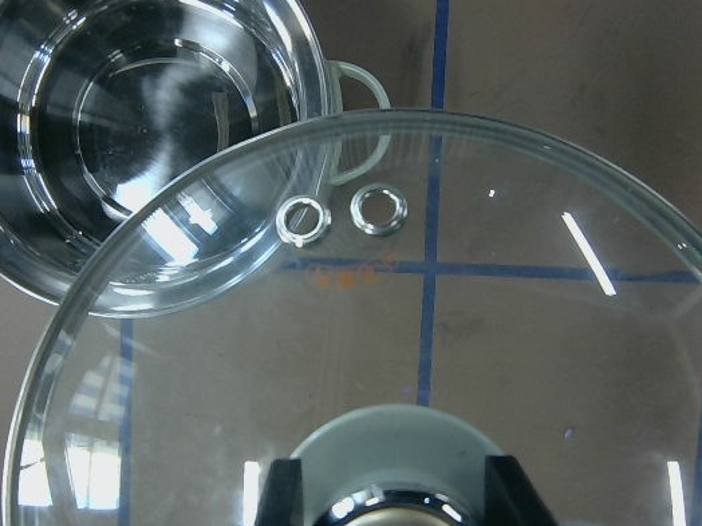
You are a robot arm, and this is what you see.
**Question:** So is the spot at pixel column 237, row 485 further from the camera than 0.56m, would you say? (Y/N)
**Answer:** N

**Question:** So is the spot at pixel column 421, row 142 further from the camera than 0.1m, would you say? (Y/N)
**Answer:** Y

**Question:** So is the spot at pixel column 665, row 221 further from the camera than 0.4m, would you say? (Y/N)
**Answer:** N

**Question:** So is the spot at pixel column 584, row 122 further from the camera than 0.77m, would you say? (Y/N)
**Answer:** N

